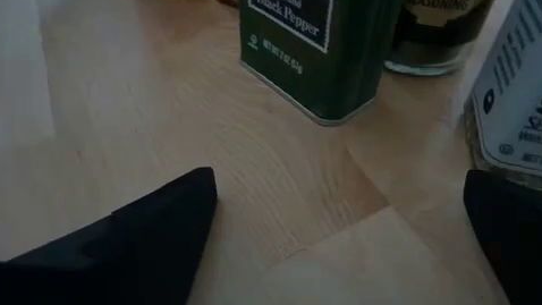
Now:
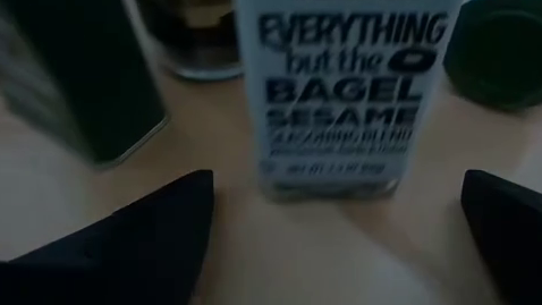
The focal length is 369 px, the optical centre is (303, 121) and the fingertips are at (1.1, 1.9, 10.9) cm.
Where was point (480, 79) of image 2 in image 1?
out of view
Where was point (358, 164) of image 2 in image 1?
out of view
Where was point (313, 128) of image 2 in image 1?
out of view
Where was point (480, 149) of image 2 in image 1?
out of view
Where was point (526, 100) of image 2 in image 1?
out of view
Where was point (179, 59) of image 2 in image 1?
[391, 52]
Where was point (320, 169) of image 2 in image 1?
out of view
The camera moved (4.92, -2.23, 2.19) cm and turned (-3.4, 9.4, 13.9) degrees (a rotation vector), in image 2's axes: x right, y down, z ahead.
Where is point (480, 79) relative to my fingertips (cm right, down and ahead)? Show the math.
Match in image 1: out of view, so can't triangulate
Depth by eye ≈ 13.1 cm
Right of the camera = (x - centre x) * depth / focal length = (480 - 303) * 13.1 / 369 = 6.3 cm
Down from the camera = (y - centre y) * depth / focal length = (79 - 121) * 13.1 / 369 = -1.5 cm
From the fingertips = (right, down, depth) - fingertips = (6.3, -1.5, 13.1) - (1.1, 1.9, 10.9) = (5.2, -3.4, 2.2) cm
Between the fingers? no
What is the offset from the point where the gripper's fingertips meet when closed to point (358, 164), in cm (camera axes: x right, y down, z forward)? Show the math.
Match in image 1: out of view, so can't triangulate
Depth by eye ≈ 9.3 cm
Right of the camera = (x - centre x) * depth / focal length = (358 - 303) * 9.3 / 369 = 1.4 cm
Down from the camera = (y - centre y) * depth / focal length = (164 - 121) * 9.3 / 369 = 1.1 cm
From the fingertips = (right, down, depth) - fingertips = (1.4, 1.1, 9.3) - (1.1, 1.9, 10.9) = (0.3, -0.8, -1.6) cm
Between the fingers? maybe
